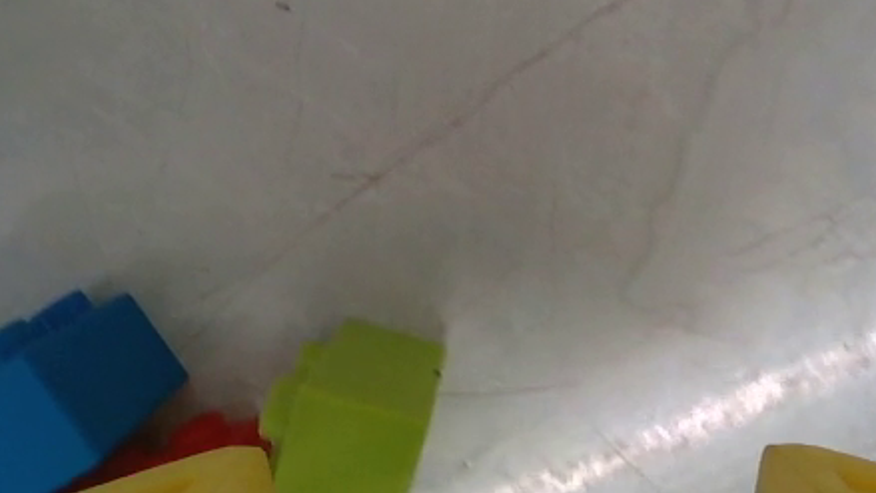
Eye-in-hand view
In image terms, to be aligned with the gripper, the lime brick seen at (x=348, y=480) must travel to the right.
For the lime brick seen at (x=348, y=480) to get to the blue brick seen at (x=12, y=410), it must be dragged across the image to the left.
